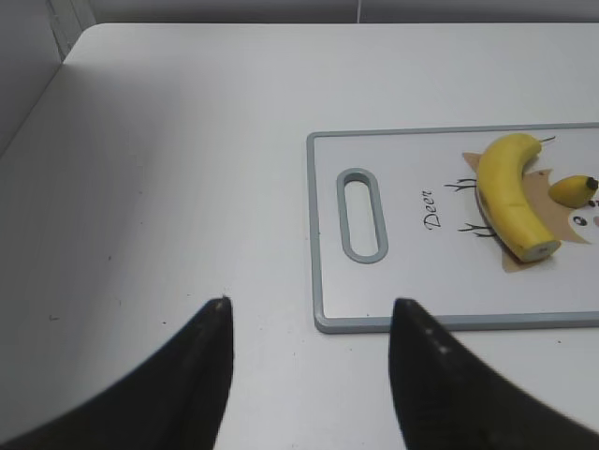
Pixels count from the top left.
<question>Compute the depth of the surface at column 124, row 173 in camera coordinates. Report lengths in cm. Leave out the unit.</question>
<answer>46.6</answer>
<question>Guess how far the surface at column 258, row 86 is from the lens. Report lengths in cm. Leave out the unit.</question>
<answer>55.3</answer>
<question>Is the surface at column 160, row 304 less than 20 centimetres from the camera? Answer yes or no.</question>
<answer>no</answer>
<question>closer one? the surface at column 264, row 423 / the surface at column 382, row 177</question>
<answer>surface at column 264, row 423</answer>
<question>How far off is the surface at column 19, row 327 from whoever took this picture, in cm? Leave out the unit.</question>
<answer>36.4</answer>
<question>Find the real distance, not the image one, between the surface at column 264, row 423 and the surface at column 382, row 177. Report lengths in cm. Leave out the unit.</question>
<answer>24.4</answer>
<question>Let me know the depth of the surface at column 582, row 326. Report lengths in cm. Leave out the unit.</question>
<answer>35.4</answer>
